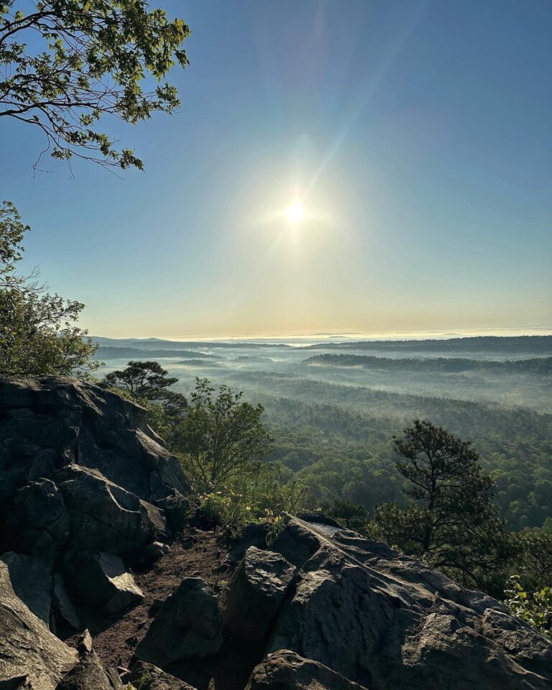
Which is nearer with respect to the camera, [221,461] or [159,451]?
[159,451]

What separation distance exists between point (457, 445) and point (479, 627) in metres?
20.4

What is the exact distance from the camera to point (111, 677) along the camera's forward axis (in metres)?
5.16

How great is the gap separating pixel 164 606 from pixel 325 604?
3.47m

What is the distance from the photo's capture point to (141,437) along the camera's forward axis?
50.0 feet

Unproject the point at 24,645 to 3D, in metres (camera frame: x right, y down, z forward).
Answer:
(-3.72, 4.45, 5.22)

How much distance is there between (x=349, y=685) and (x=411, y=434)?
943 inches

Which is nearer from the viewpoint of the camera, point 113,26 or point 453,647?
point 453,647

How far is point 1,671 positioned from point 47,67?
13601mm

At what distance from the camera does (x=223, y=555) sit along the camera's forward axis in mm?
11273

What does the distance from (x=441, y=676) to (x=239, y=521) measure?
836cm

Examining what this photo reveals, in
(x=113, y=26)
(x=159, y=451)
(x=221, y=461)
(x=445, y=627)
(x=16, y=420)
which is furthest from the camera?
(x=221, y=461)

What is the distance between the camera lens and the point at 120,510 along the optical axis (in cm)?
1008

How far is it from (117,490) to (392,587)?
318 inches

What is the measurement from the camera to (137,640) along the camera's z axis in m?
7.63

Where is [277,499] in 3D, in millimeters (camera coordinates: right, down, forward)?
(47, 6759, 15461)

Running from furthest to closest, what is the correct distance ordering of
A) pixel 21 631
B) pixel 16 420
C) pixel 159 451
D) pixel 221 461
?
pixel 221 461
pixel 159 451
pixel 16 420
pixel 21 631

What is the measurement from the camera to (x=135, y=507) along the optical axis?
11.0 m

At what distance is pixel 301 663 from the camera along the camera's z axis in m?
5.52

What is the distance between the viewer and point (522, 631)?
7402 millimetres

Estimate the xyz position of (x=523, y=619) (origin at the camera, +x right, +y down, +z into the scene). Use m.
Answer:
(6.24, 6.93, 8.89)

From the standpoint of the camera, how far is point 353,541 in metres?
11.2

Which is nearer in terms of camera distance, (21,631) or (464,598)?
(21,631)
